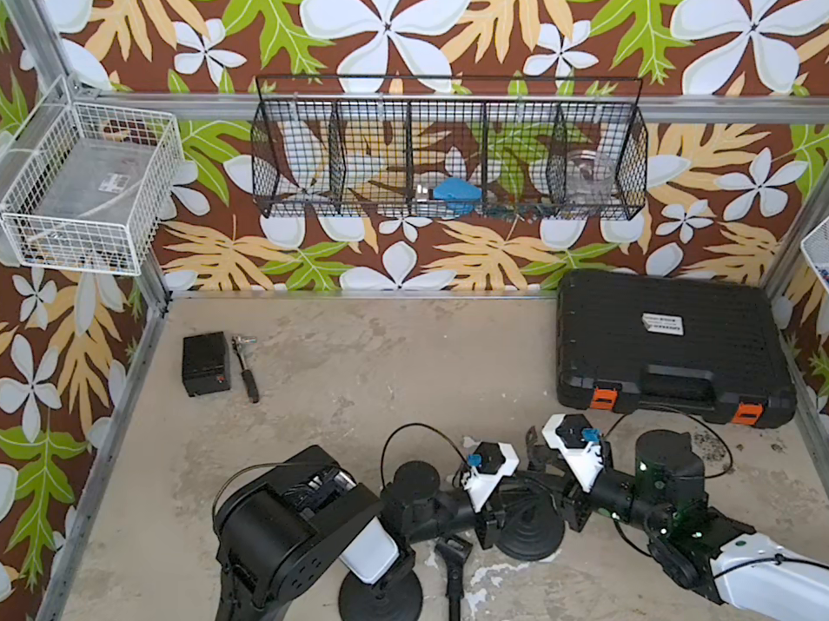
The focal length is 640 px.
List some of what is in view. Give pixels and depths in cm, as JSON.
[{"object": "small black box", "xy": [205, 365], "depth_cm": 107.7}, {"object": "black plastic tool case", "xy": [661, 339], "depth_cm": 107.6}, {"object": "small ratchet screwdriver", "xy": [239, 343], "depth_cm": 113.5}]
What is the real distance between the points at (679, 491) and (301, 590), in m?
0.383
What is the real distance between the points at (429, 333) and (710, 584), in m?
0.674
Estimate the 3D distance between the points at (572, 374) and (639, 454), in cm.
35.4
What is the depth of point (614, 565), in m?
0.897
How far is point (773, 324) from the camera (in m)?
1.112
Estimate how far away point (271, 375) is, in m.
1.114
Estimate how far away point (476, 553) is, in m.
0.909
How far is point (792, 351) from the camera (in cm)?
120.5
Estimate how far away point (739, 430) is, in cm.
104.5
